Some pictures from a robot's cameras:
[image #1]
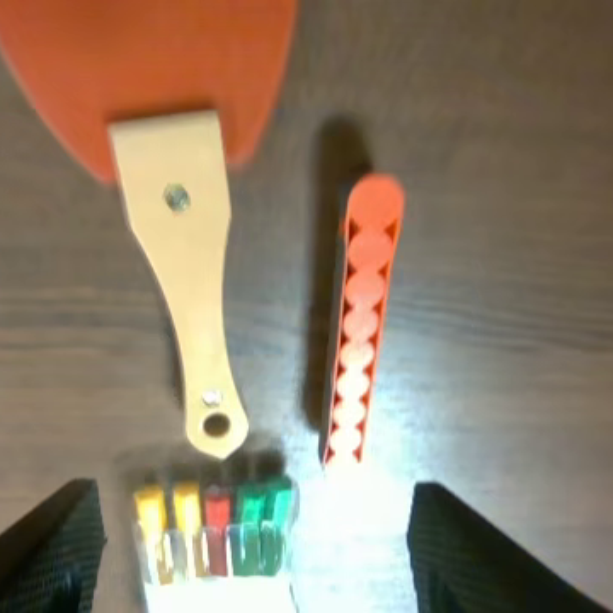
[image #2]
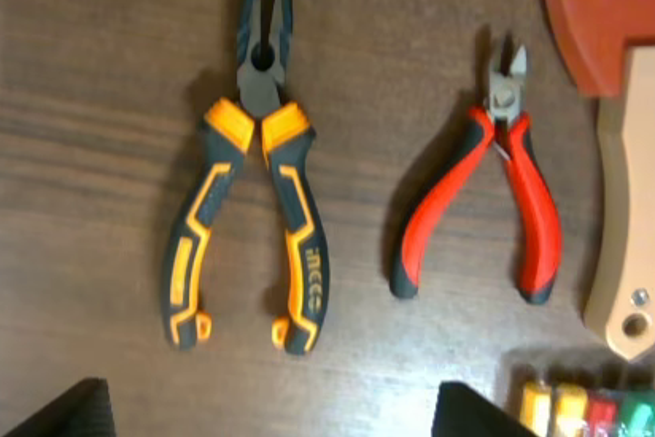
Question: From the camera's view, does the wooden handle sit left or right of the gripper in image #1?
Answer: Left.

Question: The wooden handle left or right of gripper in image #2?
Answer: Right.

